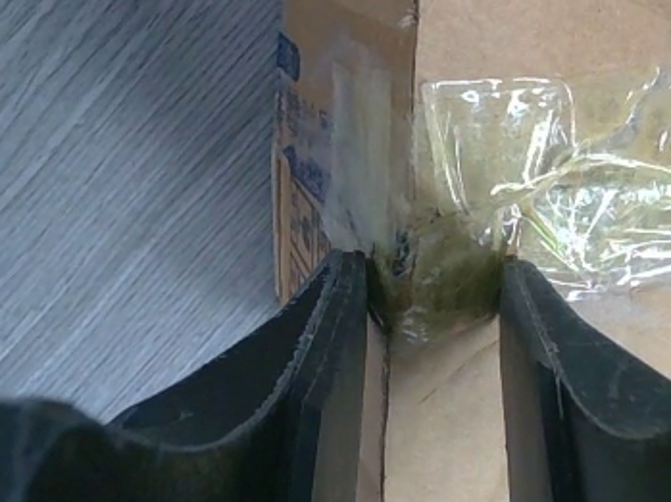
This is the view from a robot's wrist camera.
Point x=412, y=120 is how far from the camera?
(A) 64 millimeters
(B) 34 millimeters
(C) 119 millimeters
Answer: (C) 119 millimeters
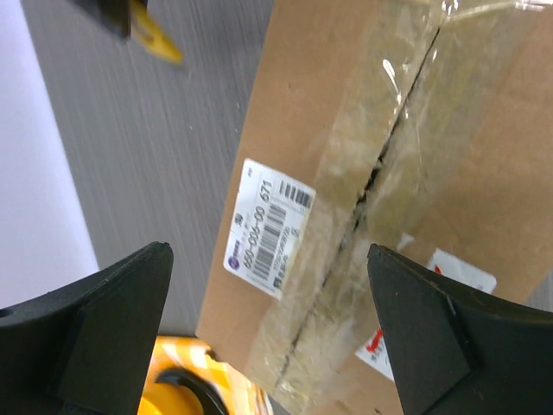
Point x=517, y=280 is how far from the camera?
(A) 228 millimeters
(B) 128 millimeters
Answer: (B) 128 millimeters
